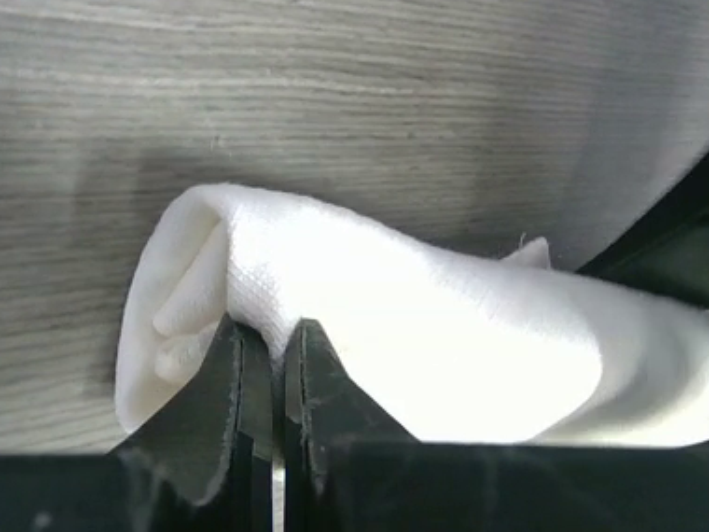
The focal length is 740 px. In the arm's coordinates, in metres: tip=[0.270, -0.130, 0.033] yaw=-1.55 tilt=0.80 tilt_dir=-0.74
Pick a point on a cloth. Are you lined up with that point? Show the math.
Cloth: pixel (478, 350)
Where the gripper would land if lowered vertically: (218, 295)
Gap right in the picture ~ 0.049 m
Gap up in the picture ~ -0.014 m
Picture right, in the arm's axes = (cos(yaw), sin(yaw)) = (cos(-1.55), sin(-1.55)) = (0.021, -1.000)
Picture up, in the arm's axes = (-sin(yaw), cos(yaw)) = (1.000, 0.021)
Move = gap right * picture right + gap up * picture up = 0.049 * (0.021, -1.000) + (-0.014) * (1.000, 0.021) = (-0.013, -0.049) m
Goal = tip + move = (0.270, -0.130) + (-0.013, -0.049) = (0.257, -0.179) m
Distance to move = sqrt((-0.013)**2 + (-0.049)**2) = 0.051 m
Lined up (within 0.02 m)? 0.051 >= 0.02, so no
